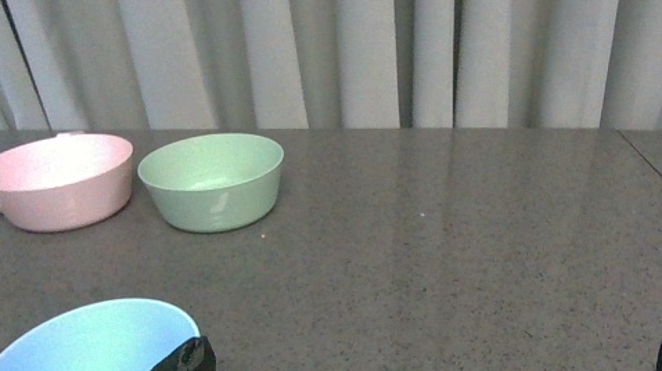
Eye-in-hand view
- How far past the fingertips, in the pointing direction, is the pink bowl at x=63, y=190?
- ~30.1 cm.
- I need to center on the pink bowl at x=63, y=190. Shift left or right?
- Left.
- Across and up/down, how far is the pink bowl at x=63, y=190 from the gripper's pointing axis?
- 25.0 cm to the left, then 11.9 cm down.
